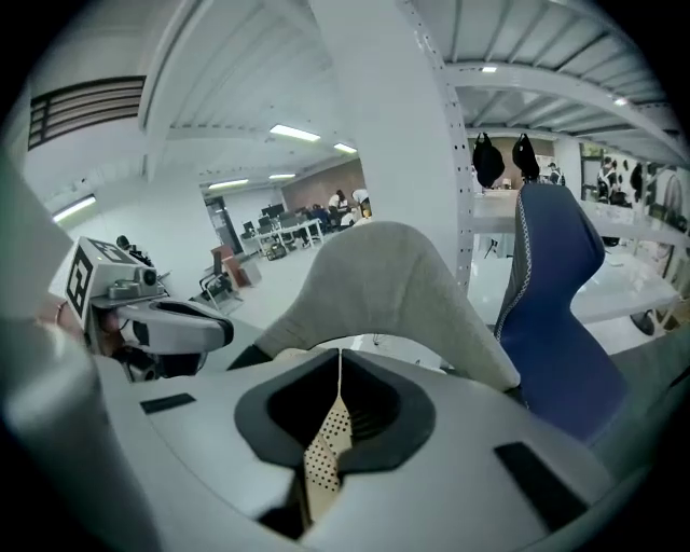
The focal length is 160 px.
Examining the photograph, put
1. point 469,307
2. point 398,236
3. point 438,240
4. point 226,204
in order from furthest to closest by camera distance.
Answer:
point 226,204 → point 438,240 → point 398,236 → point 469,307

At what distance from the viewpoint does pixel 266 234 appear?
14.344 ft

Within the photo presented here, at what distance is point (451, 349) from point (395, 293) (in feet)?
0.509

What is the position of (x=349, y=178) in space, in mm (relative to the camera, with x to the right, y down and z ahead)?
(210, -2918, 4648)

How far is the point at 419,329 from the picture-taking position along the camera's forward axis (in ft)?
1.036

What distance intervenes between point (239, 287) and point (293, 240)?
223.2 centimetres

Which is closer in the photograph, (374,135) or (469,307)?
(469,307)

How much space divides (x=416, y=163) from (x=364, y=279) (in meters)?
0.301

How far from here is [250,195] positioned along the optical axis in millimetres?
4757

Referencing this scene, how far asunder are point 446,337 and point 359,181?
5253mm

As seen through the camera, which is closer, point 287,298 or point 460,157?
point 460,157

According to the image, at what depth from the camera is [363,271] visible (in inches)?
14.19

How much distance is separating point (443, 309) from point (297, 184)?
5881mm

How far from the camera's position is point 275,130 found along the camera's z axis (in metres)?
1.902

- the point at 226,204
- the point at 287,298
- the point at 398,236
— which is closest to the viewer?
the point at 398,236

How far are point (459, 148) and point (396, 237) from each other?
322 mm

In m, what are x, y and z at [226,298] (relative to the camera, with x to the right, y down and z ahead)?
(-2.161, 0.480, 2.646)

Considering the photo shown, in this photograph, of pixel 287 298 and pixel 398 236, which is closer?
pixel 398 236

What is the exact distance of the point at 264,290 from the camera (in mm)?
2772

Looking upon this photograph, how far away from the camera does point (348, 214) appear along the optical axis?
15.524 feet

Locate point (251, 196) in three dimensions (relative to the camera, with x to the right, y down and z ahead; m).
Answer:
(-3.075, -2.549, 4.790)

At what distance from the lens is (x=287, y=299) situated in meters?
2.359

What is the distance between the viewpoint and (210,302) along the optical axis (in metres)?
2.329
